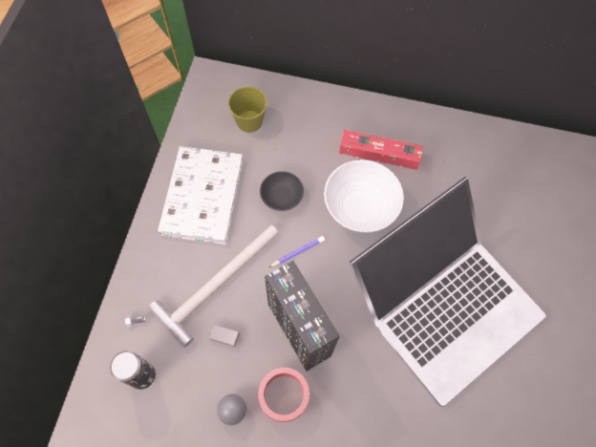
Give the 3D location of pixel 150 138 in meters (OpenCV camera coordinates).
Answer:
(-0.480, -0.275, 1.852)

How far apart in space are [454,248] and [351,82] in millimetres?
509

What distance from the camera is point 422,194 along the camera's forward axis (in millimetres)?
1297

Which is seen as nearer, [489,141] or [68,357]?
[489,141]

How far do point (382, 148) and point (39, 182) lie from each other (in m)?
0.764

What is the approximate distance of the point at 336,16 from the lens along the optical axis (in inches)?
48.33

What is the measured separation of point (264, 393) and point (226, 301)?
209 millimetres

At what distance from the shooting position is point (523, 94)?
1.317 meters

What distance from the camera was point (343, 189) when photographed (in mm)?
1283

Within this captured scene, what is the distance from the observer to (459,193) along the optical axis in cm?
113.6

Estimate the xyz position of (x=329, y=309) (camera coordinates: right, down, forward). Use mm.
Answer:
(67, 181, 1191)

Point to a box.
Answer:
[300, 315]

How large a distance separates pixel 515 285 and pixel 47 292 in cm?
109.0

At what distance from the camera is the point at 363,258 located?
3.507 feet

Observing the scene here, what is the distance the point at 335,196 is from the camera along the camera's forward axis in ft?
4.168

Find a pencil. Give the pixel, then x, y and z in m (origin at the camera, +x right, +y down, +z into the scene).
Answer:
(298,251), at (0.001, 0.061, 1.229)

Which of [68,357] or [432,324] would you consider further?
[68,357]

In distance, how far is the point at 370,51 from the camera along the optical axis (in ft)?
4.277

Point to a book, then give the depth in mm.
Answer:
(201,195), 1259 mm

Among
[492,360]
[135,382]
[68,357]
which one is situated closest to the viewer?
[135,382]
